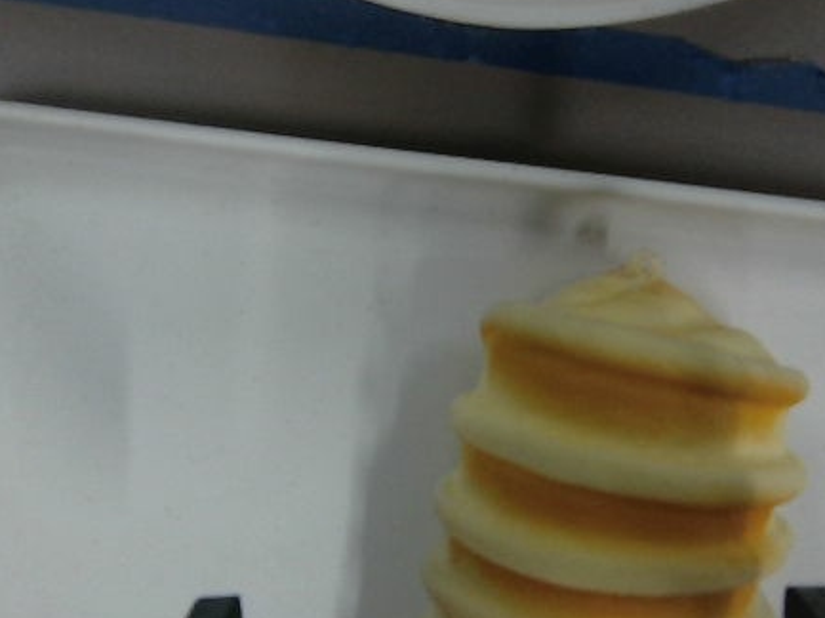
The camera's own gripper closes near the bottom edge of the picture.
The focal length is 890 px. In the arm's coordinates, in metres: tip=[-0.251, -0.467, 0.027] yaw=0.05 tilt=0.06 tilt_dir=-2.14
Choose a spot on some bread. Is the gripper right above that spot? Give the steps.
Bread: at (618, 519)
Going straight down, the gripper lands at: (507, 611)
Offset right in the image ≈ 0.017 m
Offset up in the image ≈ 0.023 m
Image right, in the arm's axes = (cos(yaw), sin(yaw)) = (cos(0.05), sin(0.05)) = (0.999, 0.050)
Image up, in the arm's axes = (-sin(yaw), cos(yaw)) = (-0.050, 0.999)
Move = offset right × image right + offset up × image up = 0.017 × (0.999, 0.050) + 0.023 × (-0.050, 0.999) = (0.016, 0.024) m
Target = tip + move = (-0.251, -0.467) + (0.016, 0.024) = (-0.235, -0.443) m
Length of the move = √(0.016² + 0.024²) = 0.029 m
Lined up (within 0.02 m)? 0.029 ≥ 0.02, so no
